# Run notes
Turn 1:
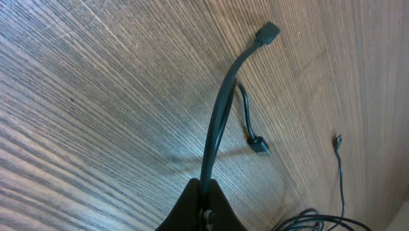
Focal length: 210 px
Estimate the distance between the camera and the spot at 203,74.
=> About 148 millimetres
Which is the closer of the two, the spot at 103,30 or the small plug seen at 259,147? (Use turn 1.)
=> The spot at 103,30
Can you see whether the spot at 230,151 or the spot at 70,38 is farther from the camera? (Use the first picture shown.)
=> The spot at 230,151
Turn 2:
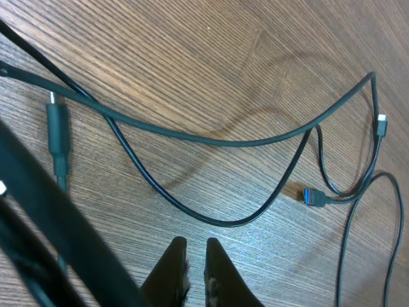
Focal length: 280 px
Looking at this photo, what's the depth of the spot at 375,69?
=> About 287 millimetres
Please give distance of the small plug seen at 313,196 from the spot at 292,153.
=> About 44 millimetres
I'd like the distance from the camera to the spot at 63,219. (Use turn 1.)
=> About 130 millimetres
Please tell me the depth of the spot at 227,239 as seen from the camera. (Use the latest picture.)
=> About 200 millimetres
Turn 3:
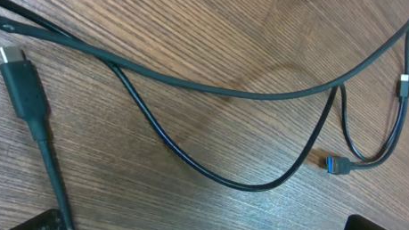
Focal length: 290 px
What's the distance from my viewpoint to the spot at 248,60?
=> About 189 millimetres
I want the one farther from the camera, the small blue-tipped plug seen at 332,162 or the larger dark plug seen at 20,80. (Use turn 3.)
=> The small blue-tipped plug
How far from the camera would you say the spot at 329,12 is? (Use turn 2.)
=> About 243 millimetres
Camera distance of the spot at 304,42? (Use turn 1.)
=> About 192 millimetres
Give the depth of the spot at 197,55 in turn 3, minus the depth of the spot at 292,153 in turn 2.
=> -59 millimetres
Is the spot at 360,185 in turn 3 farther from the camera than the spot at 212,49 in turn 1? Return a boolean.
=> True
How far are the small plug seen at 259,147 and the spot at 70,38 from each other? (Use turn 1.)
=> About 174 millimetres
